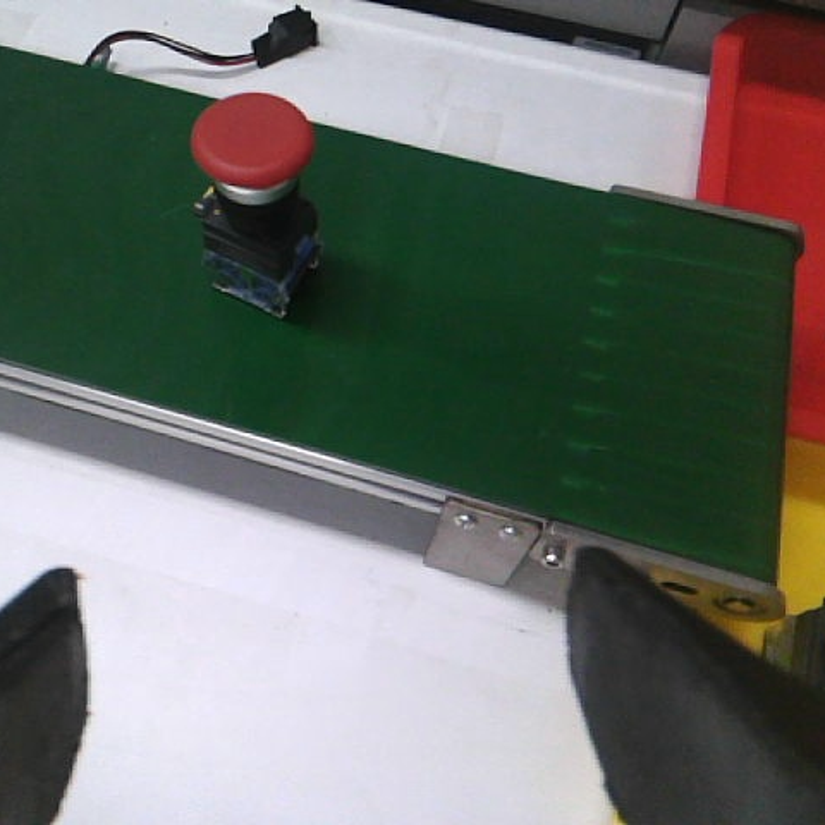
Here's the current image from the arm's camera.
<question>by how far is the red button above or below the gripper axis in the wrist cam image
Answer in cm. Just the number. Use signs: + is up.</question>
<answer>5.3</answer>
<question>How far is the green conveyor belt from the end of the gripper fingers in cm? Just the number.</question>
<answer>22.2</answer>
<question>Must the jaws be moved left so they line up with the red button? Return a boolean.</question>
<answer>True</answer>
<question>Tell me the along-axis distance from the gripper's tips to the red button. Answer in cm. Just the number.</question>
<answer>17.1</answer>
